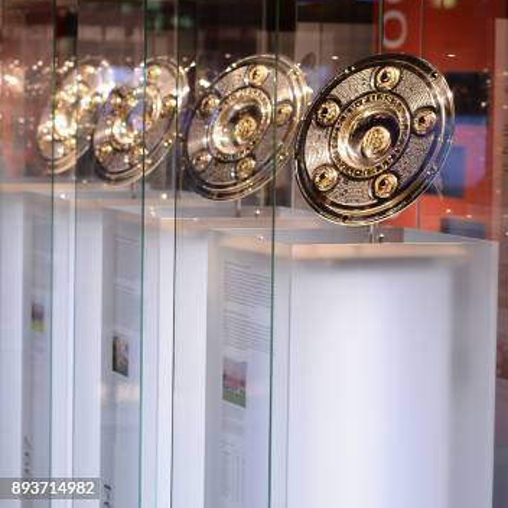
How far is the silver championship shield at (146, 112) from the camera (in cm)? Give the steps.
Edges: (160, 57), (119, 183)
Physical size ≈ 40.1 cm
Size in the image = √((160 - 119)² + (183 - 57)²) = 133 px
Focal length ≈ 1650 px
Distance from the camera = focal length · physical size / size in the image = 1650 · 40.1 / 133 = 497.5 cm
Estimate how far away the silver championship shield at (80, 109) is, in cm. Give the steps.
Edges: (95, 58), (48, 173)
Physical size ≈ 40.9 cm
Size in the image = √((95 - 48)² + (173 - 58)²) = 124 px
Distance from the camera = focal length · physical size / size in the image = 1650 · 40.9 / 124 = 544.2 cm
